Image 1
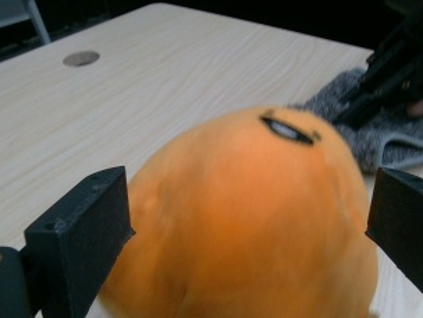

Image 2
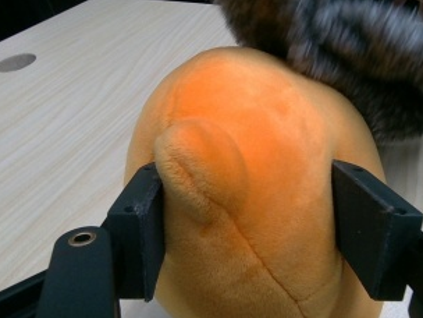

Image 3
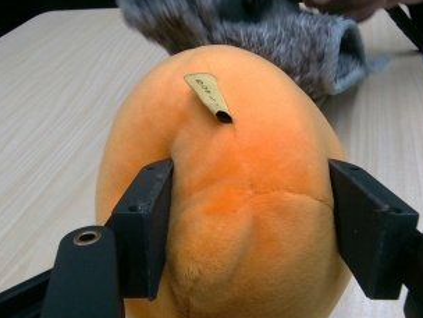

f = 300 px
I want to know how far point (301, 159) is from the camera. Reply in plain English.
Depth: 7.9 cm.
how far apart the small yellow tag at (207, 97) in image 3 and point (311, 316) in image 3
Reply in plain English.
Best guess: 6.5 cm.
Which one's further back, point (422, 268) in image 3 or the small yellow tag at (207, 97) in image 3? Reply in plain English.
The small yellow tag at (207, 97) in image 3 is further.
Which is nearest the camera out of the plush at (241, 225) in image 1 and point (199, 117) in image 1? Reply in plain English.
I'd say the plush at (241, 225) in image 1.
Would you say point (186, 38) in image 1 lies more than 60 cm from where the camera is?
Nope
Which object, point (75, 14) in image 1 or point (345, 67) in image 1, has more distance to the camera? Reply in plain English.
The farther one is point (75, 14) in image 1.
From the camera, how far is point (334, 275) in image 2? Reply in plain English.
I'd say 8.1 cm.
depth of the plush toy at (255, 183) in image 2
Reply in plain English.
Close to 7.7 cm.
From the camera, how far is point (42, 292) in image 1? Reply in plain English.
Its depth is about 6.3 cm.
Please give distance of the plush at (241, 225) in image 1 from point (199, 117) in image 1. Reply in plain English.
The distance is about 22.9 cm.
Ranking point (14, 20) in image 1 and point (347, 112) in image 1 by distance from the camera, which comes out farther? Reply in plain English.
I'd go with point (14, 20) in image 1.
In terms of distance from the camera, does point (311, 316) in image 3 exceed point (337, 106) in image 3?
Nope
